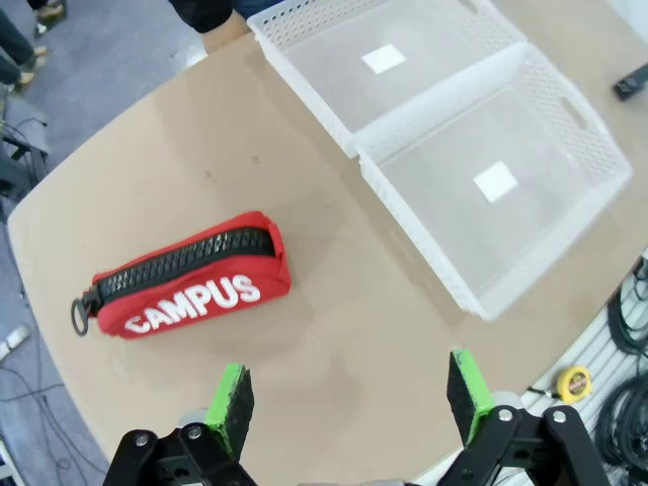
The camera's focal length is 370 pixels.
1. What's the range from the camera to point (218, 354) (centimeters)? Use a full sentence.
In this image, the depth of point (218, 354) is roughly 37.6 centimeters.
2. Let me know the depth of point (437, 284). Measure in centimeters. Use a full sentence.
From the viewpoint of this photo, point (437, 284) is 38.5 centimeters away.
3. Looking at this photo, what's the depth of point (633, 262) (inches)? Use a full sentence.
The camera is separated from point (633, 262) by 15.0 inches.
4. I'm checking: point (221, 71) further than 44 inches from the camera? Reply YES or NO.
NO
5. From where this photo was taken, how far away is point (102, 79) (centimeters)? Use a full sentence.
The range from the camera to point (102, 79) is 151.0 centimeters.
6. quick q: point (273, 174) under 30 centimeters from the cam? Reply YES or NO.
NO
